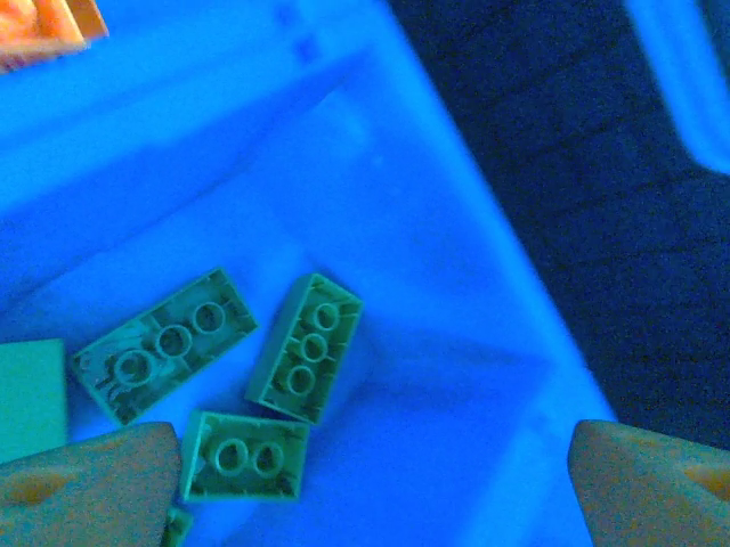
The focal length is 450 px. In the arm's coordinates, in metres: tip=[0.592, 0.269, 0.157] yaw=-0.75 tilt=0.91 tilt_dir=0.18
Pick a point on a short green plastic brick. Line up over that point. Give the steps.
Short green plastic brick: at (236, 456)
Going straight down, the gripper lands at: (208, 414)
Gap right in the picture ≈ 0.014 m
Gap up in the picture ≈ -0.017 m
Picture right, in the arm's axes = (cos(yaw), sin(yaw)) = (cos(-0.75), sin(-0.75)) = (0.732, -0.682)
Picture up, in the arm's axes = (-sin(yaw), cos(yaw)) = (0.682, 0.732)
Move = gap right × picture right + gap up × picture up = 0.014 × (0.732, -0.682) + (-0.017) × (0.682, 0.732) = (-0.001, -0.022) m
New position = tip + move = (0.592, 0.269) + (-0.001, -0.022) = (0.591, 0.247) m
Length of the move = √((-0.001)² + (-0.022)²) = 0.022 m
Lined up to begin with (within 0.02 m)? 0.022 ≥ 0.02, so no
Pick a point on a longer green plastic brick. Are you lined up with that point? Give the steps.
Longer green plastic brick: at (153, 353)
Going straight down, the gripper lands at: (208, 414)
Gap right in the picture ≈ -0.022 m
Gap up in the picture ≈ 0.023 m
Picture right, in the arm's axes = (cos(yaw), sin(yaw)) = (cos(-0.75), sin(-0.75)) = (0.732, -0.682)
Picture up, in the arm's axes = (-sin(yaw), cos(yaw)) = (0.682, 0.732)
Move = gap right × picture right + gap up × picture up = -0.022 × (0.732, -0.682) + 0.023 × (0.682, 0.732) = (0.000, 0.032) m
New position = tip + move = (0.592, 0.269) + (0.000, 0.032) = (0.592, 0.301) m
Length of the move = √(0.000² + 0.032²) = 0.032 m
Lined up (within 0.02 m)? 0.032 ≥ 0.02, so no
